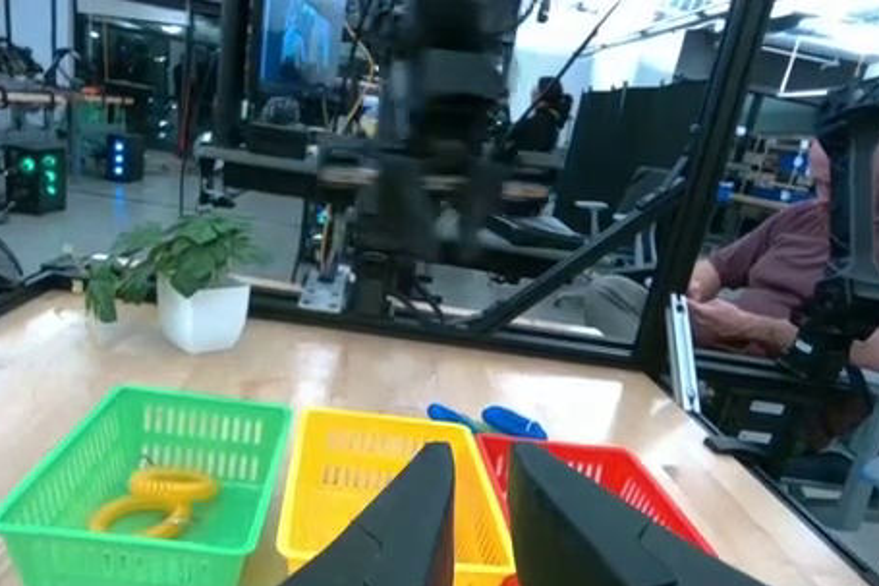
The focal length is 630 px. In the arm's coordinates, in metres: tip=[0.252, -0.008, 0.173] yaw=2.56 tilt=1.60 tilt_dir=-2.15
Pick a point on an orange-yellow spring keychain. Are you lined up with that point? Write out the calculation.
Orange-yellow spring keychain: pixel (161, 492)
Spot straight below the gripper: below the image
Offset right in the image ≈ -0.135 m
Offset up in the image ≈ 0.220 m
Image right, in the arm's axes = (cos(yaw), sin(yaw)) = (cos(2.56), sin(2.56)) = (-0.836, 0.549)
Image up, in the arm's axes = (-sin(yaw), cos(yaw)) = (-0.549, -0.836)
Move = offset right * image right + offset up * image up = -0.135 * (-0.836, 0.549) + 0.220 * (-0.549, -0.836) = (-0.008, -0.258) m
New position = tip + move = (0.252, -0.008) + (-0.008, -0.258) = (0.244, -0.266) m
Distance to move = sqrt((-0.008)^2 + (-0.258)^2) = 0.258 m
Lined up (within 0.02 m)? 0.258 >= 0.02, so no
